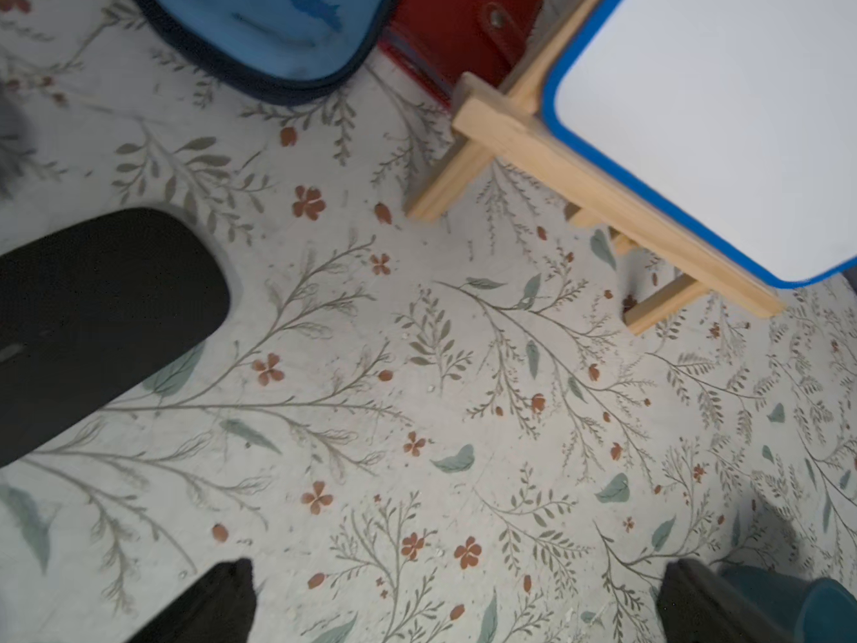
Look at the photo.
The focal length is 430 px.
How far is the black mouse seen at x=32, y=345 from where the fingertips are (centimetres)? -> The black mouse seen at x=32, y=345 is 16.4 centimetres away.
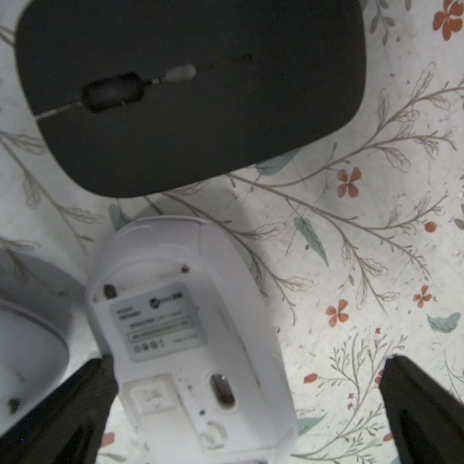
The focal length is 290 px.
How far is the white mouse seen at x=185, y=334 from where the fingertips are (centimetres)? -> The white mouse seen at x=185, y=334 is 2.4 centimetres away.
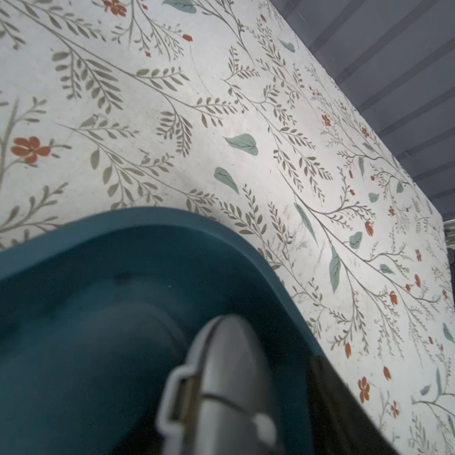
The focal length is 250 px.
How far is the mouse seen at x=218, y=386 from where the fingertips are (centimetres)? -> The mouse seen at x=218, y=386 is 2.5 centimetres away.
